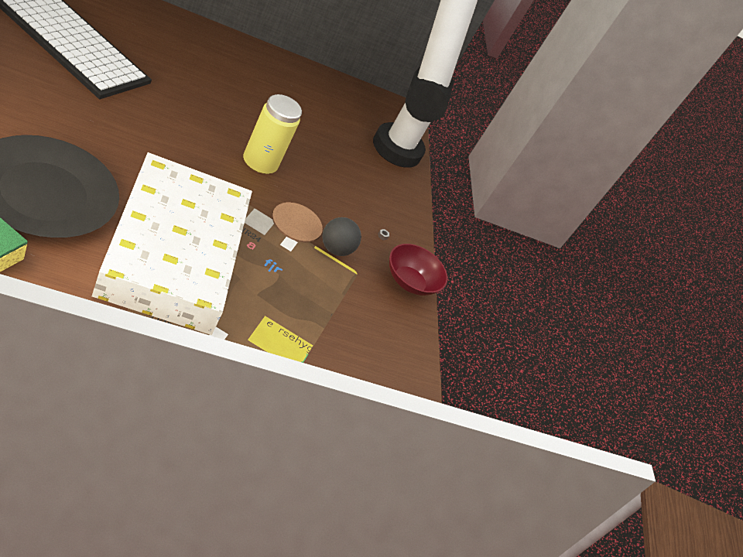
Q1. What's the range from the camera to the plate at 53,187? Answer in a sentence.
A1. That's 1.40 m.

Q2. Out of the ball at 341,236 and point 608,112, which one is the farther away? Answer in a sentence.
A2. My answer is point 608,112.

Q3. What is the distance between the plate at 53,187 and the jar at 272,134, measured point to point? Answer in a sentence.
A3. That's roughly 0.40 m.

